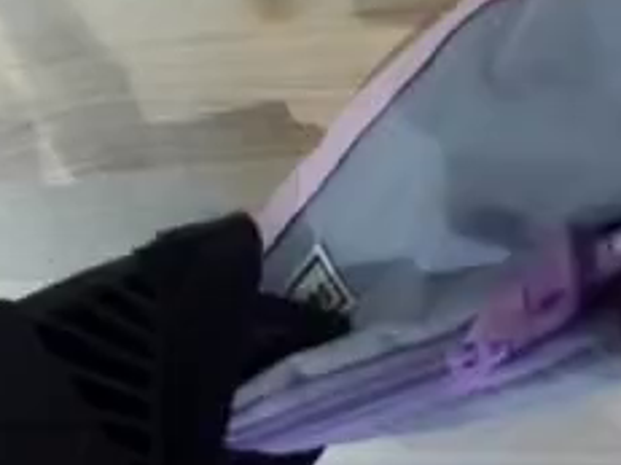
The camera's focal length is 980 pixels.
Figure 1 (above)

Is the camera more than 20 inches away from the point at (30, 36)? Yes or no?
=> no
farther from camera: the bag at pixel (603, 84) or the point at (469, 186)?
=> point at (469, 186)
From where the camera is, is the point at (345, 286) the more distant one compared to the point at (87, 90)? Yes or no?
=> no
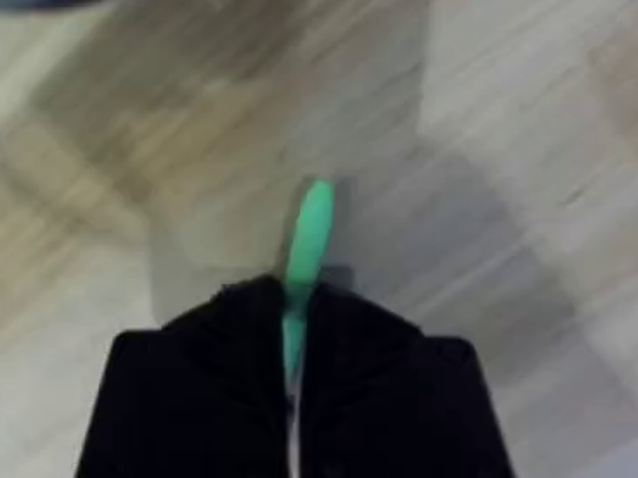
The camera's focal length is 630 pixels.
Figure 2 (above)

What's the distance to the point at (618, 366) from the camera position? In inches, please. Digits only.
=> 8.9
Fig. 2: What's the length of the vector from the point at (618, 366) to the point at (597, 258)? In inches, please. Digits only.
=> 1.7
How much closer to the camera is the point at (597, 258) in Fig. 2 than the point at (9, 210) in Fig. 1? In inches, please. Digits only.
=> 7.0
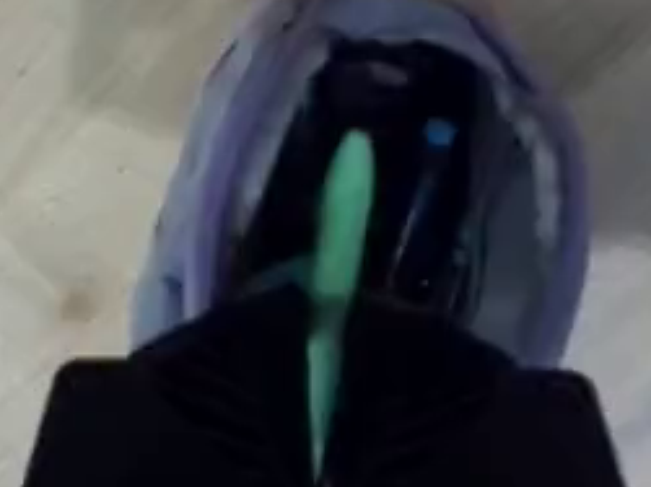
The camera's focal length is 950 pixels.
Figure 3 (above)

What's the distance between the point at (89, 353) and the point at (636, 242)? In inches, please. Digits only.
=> 7.0
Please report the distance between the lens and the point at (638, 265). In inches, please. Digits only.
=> 11.4
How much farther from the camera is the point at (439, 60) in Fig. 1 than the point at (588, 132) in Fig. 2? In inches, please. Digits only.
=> 1.4
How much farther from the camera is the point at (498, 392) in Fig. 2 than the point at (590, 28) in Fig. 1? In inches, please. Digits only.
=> 1.4
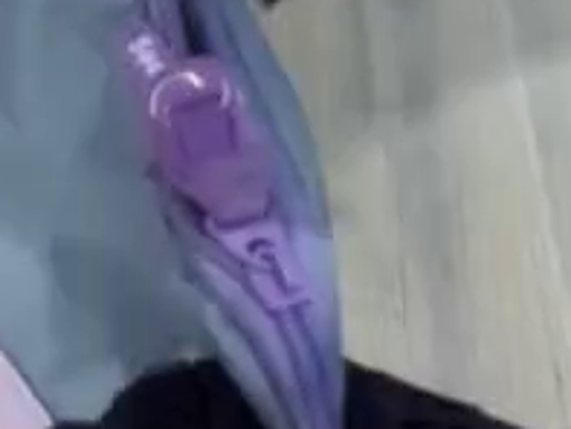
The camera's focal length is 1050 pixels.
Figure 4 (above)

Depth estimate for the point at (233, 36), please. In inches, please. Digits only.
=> 8.3
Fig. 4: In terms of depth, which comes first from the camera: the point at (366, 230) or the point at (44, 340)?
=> point at (44, 340)
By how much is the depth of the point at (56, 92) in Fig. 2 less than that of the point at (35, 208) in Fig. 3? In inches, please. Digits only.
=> 4.3
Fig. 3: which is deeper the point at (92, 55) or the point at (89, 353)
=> point at (89, 353)
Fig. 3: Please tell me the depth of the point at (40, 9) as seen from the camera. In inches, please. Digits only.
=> 10.4
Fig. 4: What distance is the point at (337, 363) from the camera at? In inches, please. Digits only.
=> 7.1
